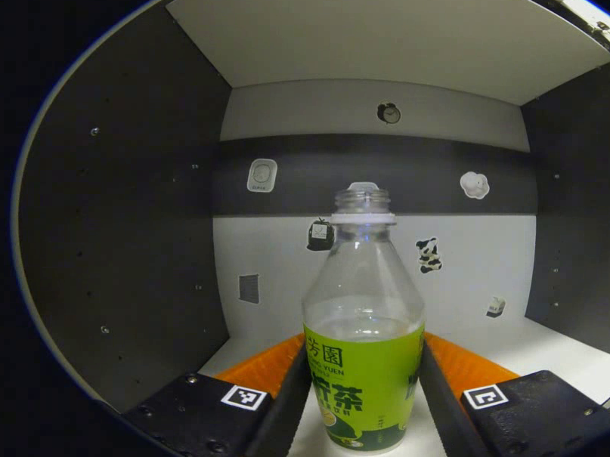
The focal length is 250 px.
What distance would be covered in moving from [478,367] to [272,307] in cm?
26.2

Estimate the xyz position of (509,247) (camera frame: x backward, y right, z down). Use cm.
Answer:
(-25.4, 28.7, 3.2)

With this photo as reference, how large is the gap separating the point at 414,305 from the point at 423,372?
49 mm

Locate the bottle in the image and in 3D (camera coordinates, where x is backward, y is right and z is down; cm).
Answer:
(363, 330), at (-8.7, 2.2, 4.7)

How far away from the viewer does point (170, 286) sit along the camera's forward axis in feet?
0.702

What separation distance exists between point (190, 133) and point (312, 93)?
0.177 meters

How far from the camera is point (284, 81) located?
0.991ft

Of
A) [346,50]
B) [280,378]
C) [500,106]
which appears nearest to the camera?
[280,378]

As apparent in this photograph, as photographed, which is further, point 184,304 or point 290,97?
point 290,97

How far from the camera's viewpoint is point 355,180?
28.4 cm

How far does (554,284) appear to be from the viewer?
0.195 metres

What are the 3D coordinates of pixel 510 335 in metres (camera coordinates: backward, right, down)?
(-0.222, 0.284, 0.185)

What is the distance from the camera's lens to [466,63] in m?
0.190

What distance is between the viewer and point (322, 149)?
0.954 ft

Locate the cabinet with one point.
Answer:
(125, 239)

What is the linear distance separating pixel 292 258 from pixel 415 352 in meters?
0.215

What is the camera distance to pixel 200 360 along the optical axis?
0.230m

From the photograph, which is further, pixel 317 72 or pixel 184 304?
pixel 317 72

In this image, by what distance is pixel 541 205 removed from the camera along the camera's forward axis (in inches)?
9.13
